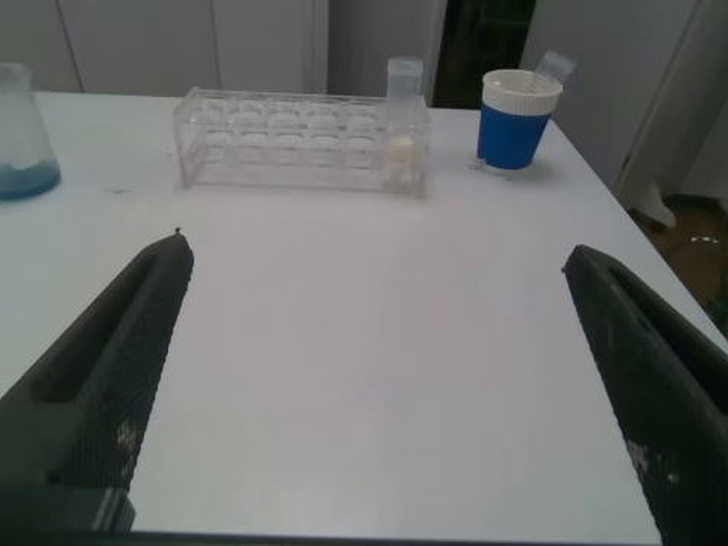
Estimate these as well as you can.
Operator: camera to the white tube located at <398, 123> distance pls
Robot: 0.45 meters
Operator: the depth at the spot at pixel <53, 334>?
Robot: 0.32 meters
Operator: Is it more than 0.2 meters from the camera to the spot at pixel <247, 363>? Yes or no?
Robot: Yes
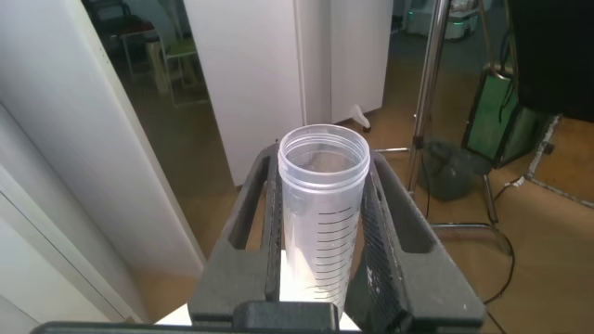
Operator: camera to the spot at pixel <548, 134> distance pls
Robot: 1.31 meters
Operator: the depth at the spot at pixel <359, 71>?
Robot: 1.78 meters
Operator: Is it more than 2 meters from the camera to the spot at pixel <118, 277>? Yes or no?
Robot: No
